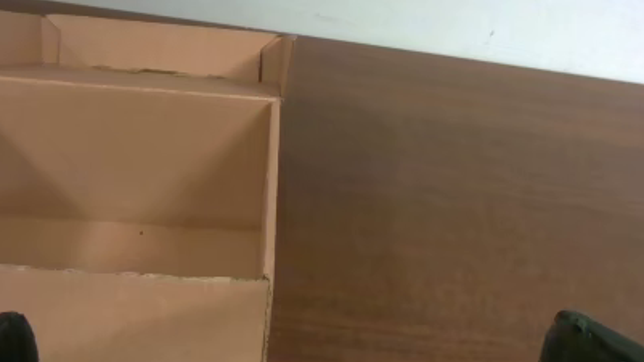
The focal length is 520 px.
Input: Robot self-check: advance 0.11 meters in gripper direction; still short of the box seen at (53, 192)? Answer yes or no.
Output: Yes.
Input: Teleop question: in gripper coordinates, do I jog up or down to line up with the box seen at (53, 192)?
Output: It's down in the gripper's frame.
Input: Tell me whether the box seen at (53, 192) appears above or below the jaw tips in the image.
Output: The box seen at (53, 192) appears above the jaw tips in the image.
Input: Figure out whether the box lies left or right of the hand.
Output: I'm going with left.
